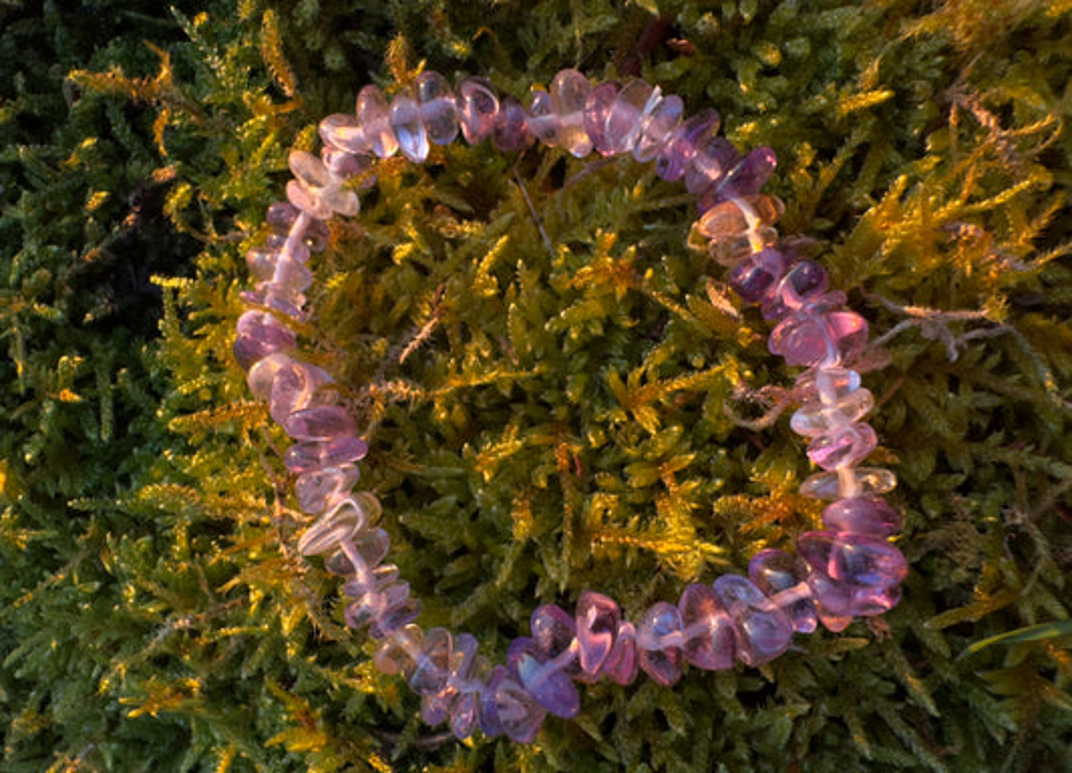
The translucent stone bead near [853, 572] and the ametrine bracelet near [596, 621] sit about 25mm from each other.
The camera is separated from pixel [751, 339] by 147mm.
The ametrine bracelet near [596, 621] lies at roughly 140mm from the camera.
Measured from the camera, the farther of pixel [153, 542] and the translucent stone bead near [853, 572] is pixel [153, 542].
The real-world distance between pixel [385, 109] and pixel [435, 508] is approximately 42mm.
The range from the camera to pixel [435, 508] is 149mm.
